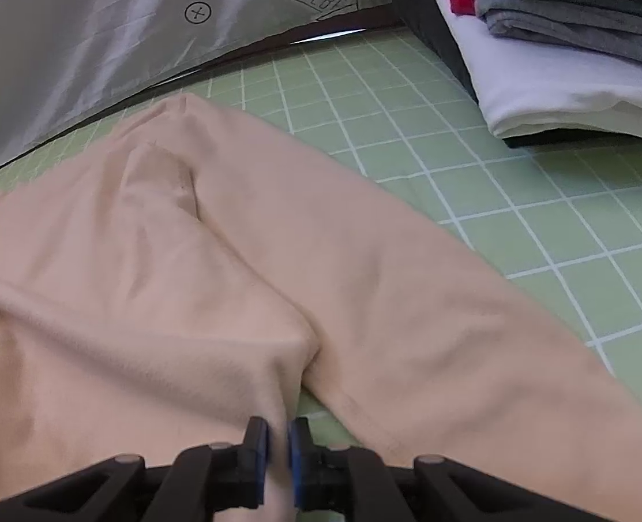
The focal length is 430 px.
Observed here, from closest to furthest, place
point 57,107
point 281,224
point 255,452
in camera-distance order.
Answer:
point 255,452 < point 281,224 < point 57,107

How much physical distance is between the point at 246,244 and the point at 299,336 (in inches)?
3.35

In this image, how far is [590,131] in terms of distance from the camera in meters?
0.265

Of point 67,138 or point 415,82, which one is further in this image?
point 67,138

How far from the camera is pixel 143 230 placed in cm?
25.7

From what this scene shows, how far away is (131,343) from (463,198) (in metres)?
0.192

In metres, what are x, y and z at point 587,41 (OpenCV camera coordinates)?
(0.163, -0.139, 0.200)

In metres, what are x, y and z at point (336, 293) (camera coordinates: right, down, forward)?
(0.007, 0.015, 0.206)

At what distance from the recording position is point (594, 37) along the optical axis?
198 millimetres

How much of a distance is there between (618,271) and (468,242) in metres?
0.084

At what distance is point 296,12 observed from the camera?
43.0 cm

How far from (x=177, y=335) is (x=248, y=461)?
0.100 metres

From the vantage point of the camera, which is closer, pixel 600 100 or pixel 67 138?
pixel 600 100

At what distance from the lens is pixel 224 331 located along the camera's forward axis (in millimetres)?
178

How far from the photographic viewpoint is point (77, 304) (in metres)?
0.228

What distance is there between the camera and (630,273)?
0.183m

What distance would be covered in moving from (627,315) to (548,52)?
0.153 meters

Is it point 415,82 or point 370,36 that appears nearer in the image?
point 415,82

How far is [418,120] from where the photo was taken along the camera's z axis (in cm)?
31.0

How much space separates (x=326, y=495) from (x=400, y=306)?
117 mm

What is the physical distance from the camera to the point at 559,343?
6.37 inches

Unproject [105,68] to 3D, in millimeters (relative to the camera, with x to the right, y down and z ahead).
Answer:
(-254, -246, 443)

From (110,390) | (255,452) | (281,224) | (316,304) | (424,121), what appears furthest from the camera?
(424,121)
